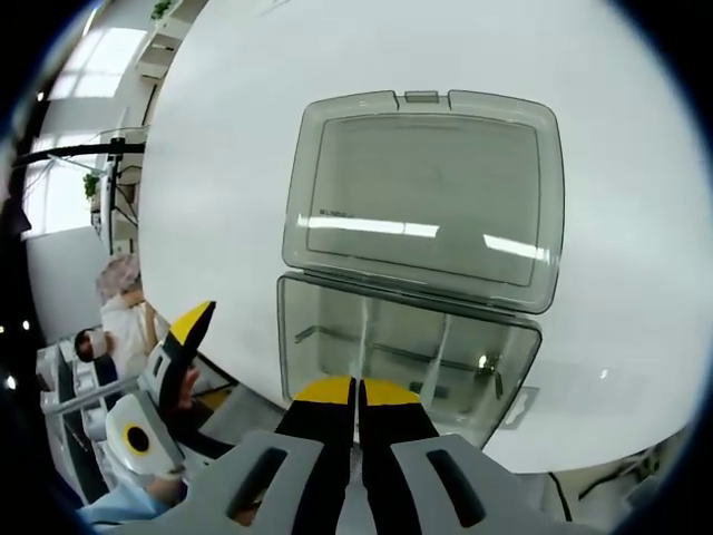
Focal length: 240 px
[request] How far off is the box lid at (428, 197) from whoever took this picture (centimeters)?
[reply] 12.1
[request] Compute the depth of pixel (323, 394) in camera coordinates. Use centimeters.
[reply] 8.8
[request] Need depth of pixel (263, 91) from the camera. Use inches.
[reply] 7.2
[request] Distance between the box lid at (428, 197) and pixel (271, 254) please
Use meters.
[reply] 0.150
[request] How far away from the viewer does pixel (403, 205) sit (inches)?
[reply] 5.0
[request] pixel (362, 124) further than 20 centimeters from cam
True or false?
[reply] false
